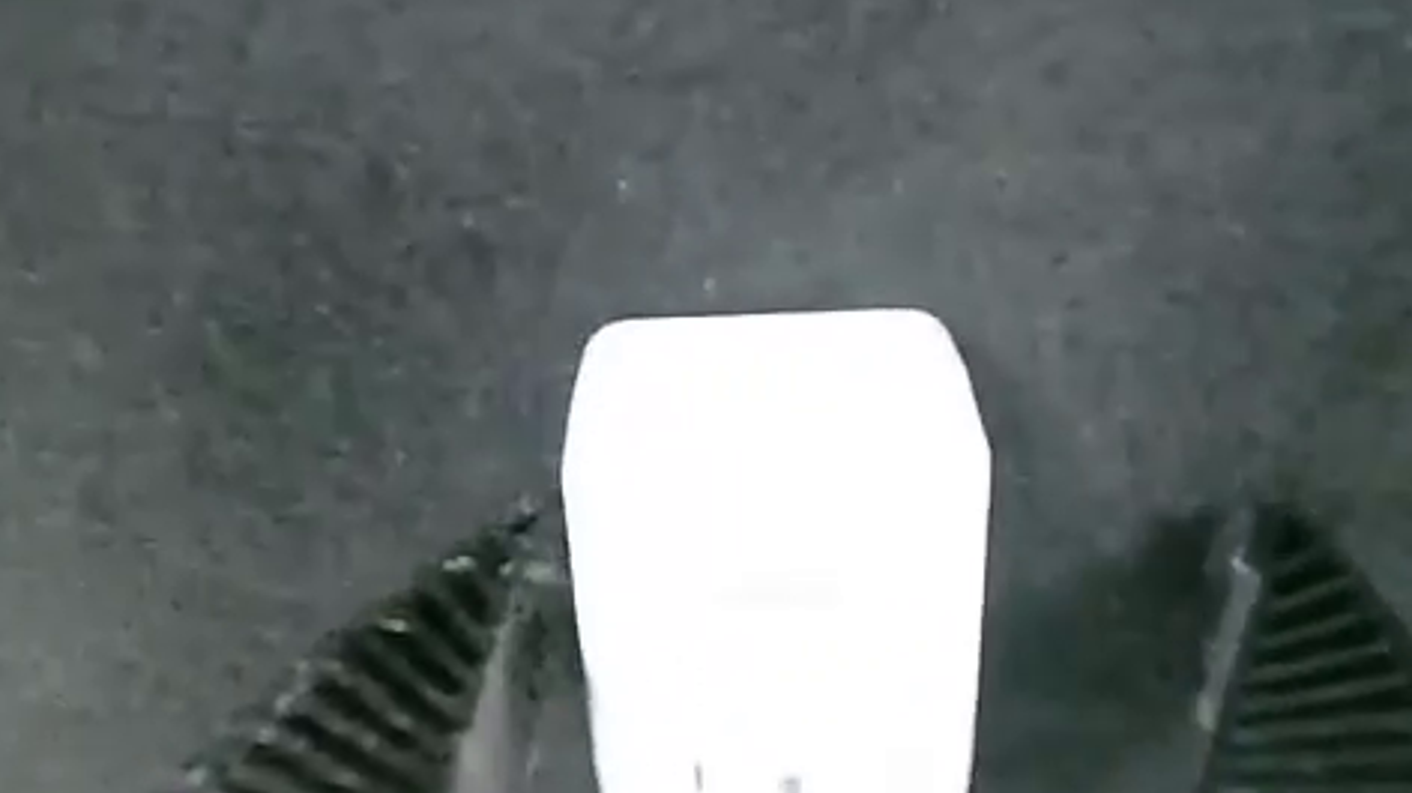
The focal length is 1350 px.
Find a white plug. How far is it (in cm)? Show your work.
Position in the image: (776, 477)
Edge pixels: (585, 657), (979, 642)
Size in pixels = sqrt((979 - 585)^2 + (657 - 642)^2) = 394 px
True size ≈ 3.3 cm
Depth = focal length * true size / size in pixels = 1350 * 3.3 / 394 = 11.3 cm
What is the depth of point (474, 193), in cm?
11.8
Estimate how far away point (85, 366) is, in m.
0.130
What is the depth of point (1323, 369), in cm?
11.8
